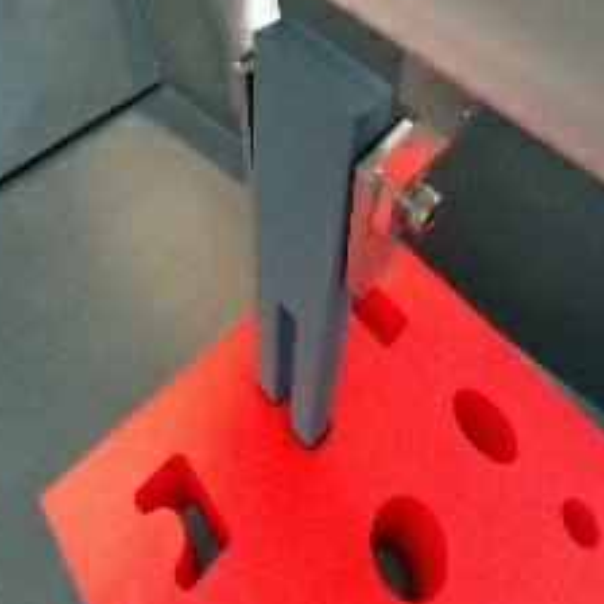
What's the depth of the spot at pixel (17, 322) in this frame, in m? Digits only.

0.283

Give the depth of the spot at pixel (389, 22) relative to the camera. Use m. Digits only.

0.078

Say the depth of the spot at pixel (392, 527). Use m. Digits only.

0.220

